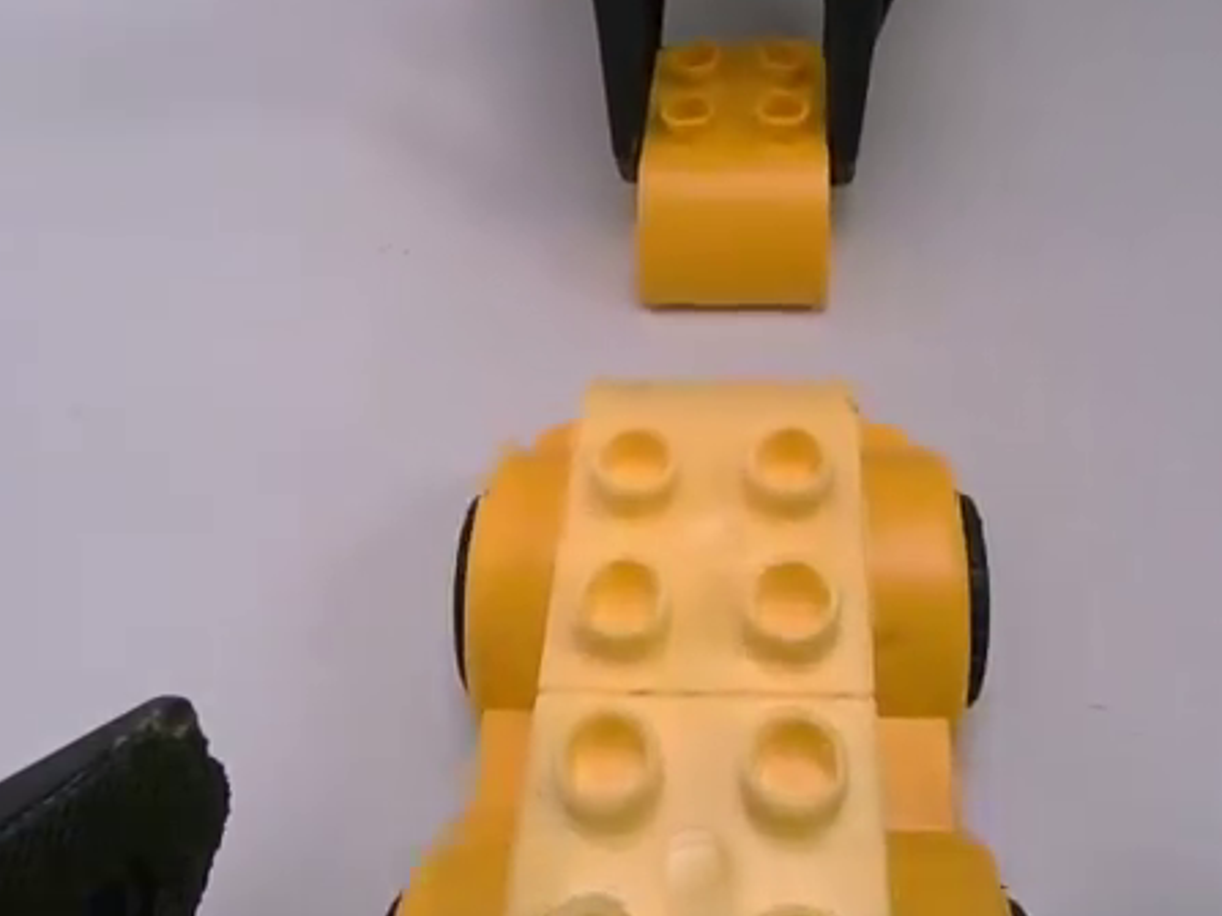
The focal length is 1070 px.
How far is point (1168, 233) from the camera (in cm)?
19.7
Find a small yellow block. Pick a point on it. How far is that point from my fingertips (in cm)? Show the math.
Where the fingertips would meet: pixel (723, 761), depth ≈ 9.5 cm
Small yellow block: pixel (734, 157), depth ≈ 17.6 cm
Ahead = object depth − fingertip depth = 17.6 − 9.5 = 8.1 cm
Right of the fingertips ≈ 0.2 cm
Down from the fingertips ≈ -7.0 cm
Straight-line distance = √(ahead² + right² + down²) = √(8.1² + 0.2² + (-7.0)²) = 10.7 cm
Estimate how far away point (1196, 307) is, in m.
0.184
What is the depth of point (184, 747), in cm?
8.9
